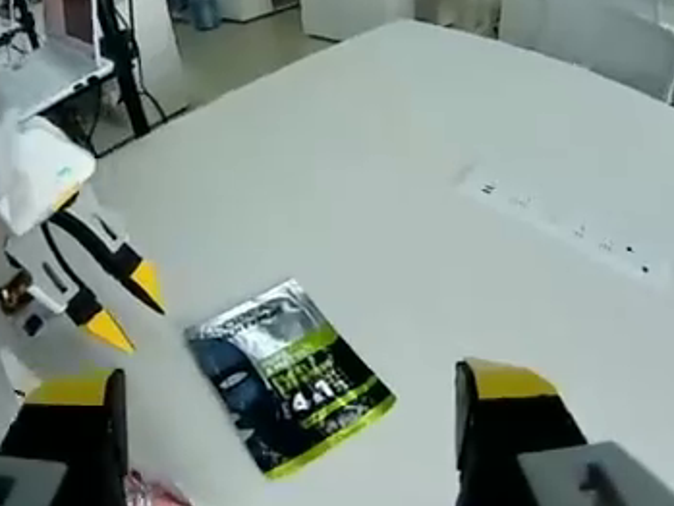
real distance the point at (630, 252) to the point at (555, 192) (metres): 0.13
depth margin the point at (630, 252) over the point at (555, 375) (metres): 0.08
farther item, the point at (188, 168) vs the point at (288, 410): point at (188, 168)
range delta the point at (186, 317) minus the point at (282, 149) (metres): -0.18
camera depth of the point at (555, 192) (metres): 0.47
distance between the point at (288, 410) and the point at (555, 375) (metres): 0.23
